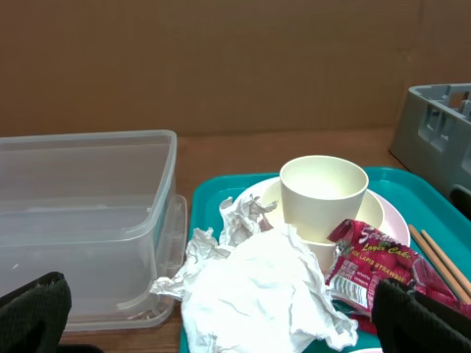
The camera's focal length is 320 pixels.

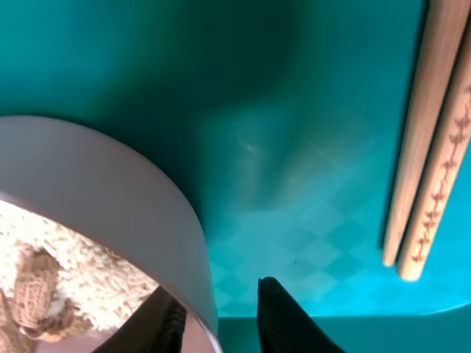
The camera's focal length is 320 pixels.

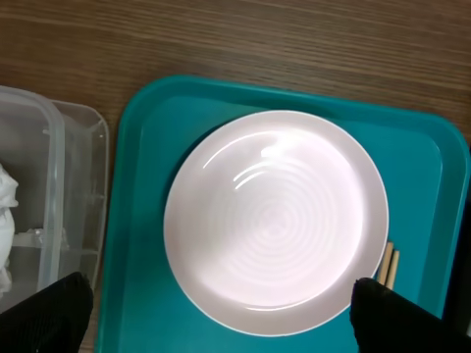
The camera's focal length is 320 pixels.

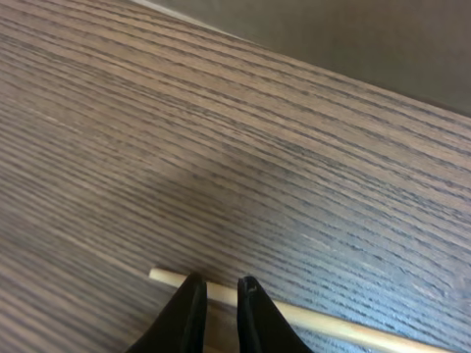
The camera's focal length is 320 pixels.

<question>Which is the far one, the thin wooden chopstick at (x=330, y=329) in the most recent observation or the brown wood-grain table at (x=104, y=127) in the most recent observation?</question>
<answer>the brown wood-grain table</answer>
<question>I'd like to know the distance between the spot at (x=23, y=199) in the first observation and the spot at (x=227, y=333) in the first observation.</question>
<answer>roughly 33.4 centimeters</answer>
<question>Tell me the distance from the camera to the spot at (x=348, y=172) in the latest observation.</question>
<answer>roughly 14.3 centimeters</answer>
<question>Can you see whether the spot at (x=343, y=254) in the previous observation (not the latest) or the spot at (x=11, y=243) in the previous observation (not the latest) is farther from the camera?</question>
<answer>the spot at (x=343, y=254) in the previous observation (not the latest)</answer>
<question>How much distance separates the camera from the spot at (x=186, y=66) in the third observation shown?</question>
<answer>roughly 25.8 centimeters</answer>
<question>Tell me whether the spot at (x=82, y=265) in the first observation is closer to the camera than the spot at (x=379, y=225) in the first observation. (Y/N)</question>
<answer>Y</answer>
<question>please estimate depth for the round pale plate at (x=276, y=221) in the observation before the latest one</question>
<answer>roughly 27.5 centimeters</answer>
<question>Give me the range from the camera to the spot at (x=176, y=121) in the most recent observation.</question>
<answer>roughly 15.7 centimeters</answer>
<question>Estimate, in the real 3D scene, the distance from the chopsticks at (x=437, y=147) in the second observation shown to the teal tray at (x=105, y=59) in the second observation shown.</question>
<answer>roughly 9.3 centimeters</answer>
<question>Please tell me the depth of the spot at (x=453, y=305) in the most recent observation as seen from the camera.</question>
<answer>roughly 12.3 centimeters</answer>
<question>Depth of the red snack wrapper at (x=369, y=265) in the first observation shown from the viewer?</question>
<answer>roughly 26.4 centimeters</answer>
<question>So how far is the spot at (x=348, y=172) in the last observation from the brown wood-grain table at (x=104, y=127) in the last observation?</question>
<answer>roughly 12.0 centimeters</answer>
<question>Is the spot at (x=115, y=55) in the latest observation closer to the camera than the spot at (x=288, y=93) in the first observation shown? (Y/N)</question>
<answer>Y</answer>
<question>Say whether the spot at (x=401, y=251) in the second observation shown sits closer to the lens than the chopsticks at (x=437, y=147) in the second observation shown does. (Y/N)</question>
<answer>N</answer>
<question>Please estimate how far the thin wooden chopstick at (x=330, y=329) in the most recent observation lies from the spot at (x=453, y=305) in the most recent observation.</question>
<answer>roughly 4.7 centimeters</answer>
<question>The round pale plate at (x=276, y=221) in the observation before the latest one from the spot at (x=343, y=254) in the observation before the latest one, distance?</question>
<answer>roughly 6.9 centimeters</answer>
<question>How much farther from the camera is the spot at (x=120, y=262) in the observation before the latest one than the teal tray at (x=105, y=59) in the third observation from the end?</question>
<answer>17.4 centimeters</answer>
